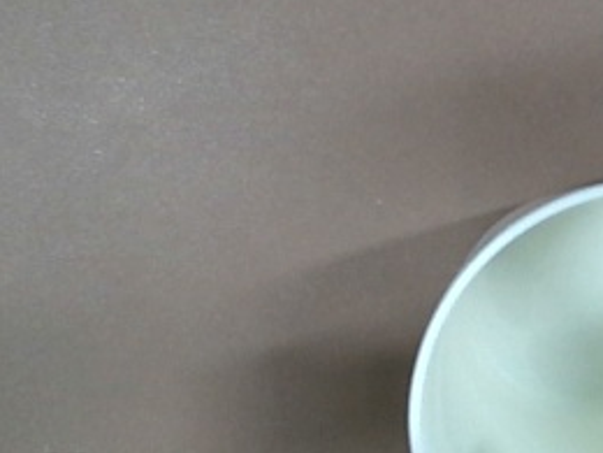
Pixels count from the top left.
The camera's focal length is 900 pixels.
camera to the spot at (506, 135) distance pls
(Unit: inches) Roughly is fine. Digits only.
9
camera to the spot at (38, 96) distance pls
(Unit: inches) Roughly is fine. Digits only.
9
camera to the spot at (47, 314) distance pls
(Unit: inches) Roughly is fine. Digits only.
9
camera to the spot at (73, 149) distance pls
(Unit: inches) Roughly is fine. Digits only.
9
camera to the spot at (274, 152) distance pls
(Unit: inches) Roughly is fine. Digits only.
9
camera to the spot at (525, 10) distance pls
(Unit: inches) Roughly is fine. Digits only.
8
